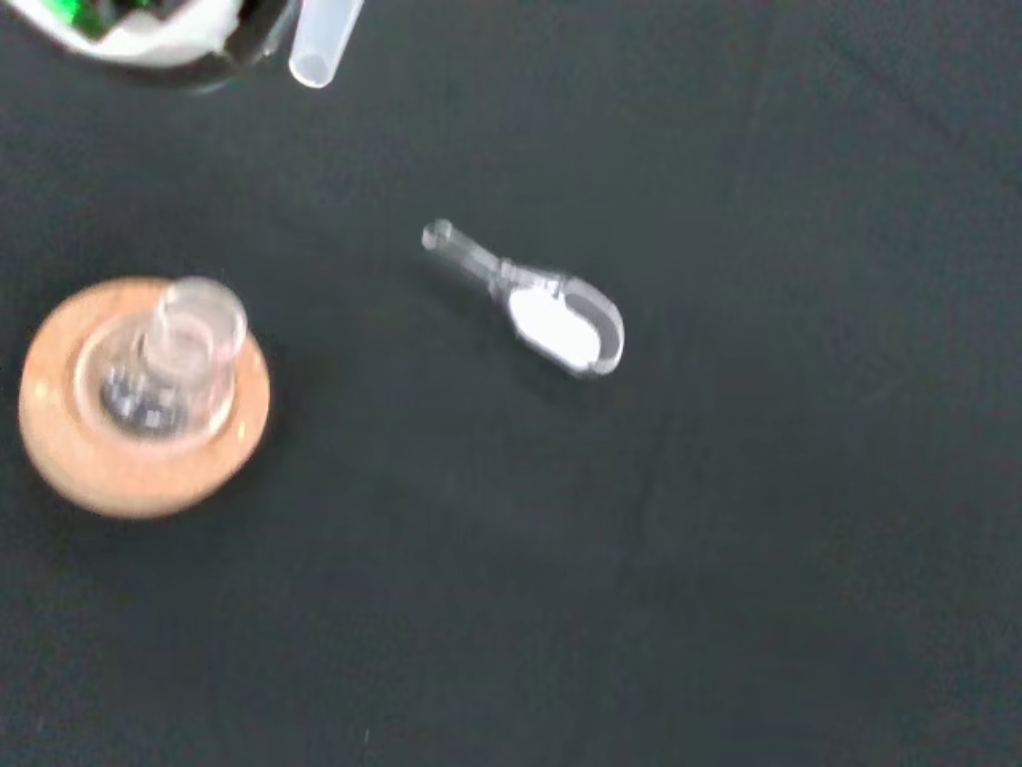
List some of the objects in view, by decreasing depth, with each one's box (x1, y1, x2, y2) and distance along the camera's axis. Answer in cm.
clear spoon: [422, 219, 624, 377], 45.7 cm
white powder: [508, 288, 600, 372], 45.2 cm
round wooden coaster: [19, 278, 270, 519], 31.8 cm
glass flask: [73, 278, 248, 457], 31.0 cm

